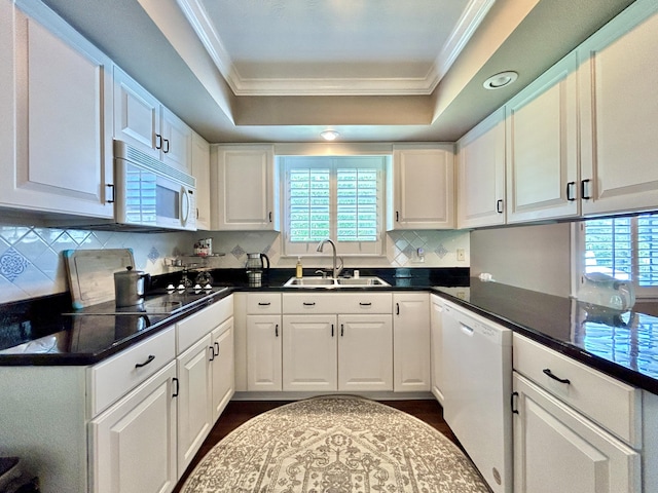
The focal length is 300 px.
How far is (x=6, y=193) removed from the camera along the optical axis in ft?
3.09

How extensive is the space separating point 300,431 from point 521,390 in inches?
53.0

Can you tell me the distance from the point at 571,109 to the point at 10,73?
2.16 m

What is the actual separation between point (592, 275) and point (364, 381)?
1581 millimetres

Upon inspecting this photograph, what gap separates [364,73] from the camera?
2.14m

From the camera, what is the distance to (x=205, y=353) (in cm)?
176

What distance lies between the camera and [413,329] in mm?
2287

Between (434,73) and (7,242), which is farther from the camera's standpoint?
(434,73)

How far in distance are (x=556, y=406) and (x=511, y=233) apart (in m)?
1.64

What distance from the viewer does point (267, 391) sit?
2.32 meters

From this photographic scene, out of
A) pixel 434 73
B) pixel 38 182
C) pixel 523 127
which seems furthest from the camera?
pixel 434 73

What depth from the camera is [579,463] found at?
2.96 ft

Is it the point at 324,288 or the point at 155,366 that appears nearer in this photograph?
the point at 155,366

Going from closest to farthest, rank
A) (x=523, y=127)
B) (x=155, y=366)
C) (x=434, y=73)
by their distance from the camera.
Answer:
(x=155, y=366) < (x=523, y=127) < (x=434, y=73)

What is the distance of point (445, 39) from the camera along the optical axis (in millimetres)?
1803

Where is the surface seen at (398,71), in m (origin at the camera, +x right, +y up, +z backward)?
(0.49, 1.24, -2.12)

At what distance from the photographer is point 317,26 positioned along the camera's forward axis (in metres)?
1.69

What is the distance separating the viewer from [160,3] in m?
1.27

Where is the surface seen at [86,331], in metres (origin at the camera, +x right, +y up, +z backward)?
(-0.93, -0.33, -1.15)

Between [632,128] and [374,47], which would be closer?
[632,128]

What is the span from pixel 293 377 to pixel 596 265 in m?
2.11

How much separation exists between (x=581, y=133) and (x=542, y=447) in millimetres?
1288

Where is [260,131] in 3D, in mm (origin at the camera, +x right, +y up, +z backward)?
(-541, 908, -2375)
